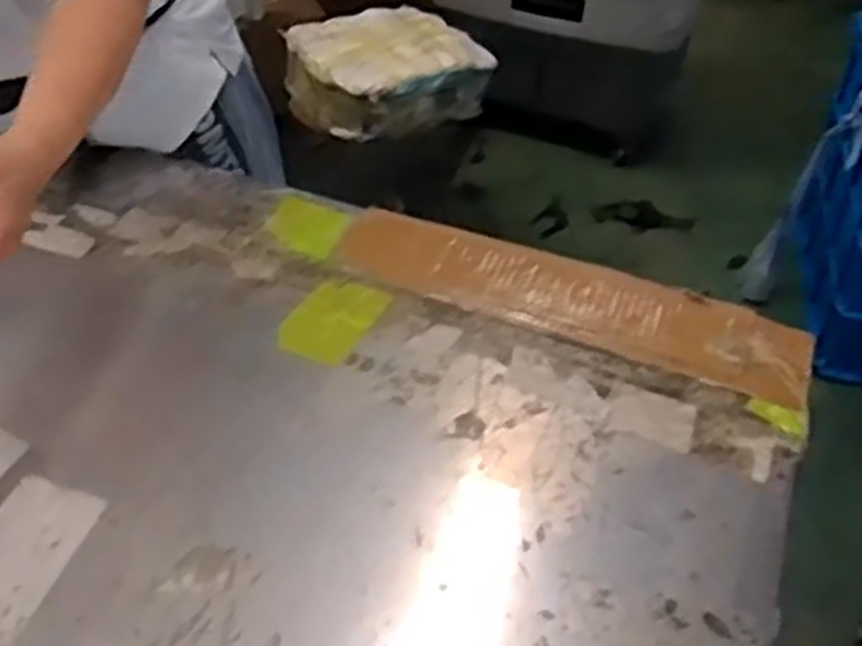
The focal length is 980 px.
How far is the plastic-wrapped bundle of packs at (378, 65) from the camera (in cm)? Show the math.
Edge pixels: (285, 88), (497, 62)
Actual span ≈ 39.7 cm
Span in pixels = sqrt((497 - 285)^2 + (88 - 62)^2) = 214 px
Depth = focal length * actual span / span in pixels = 980 * 39.7 / 214 = 181.8 cm
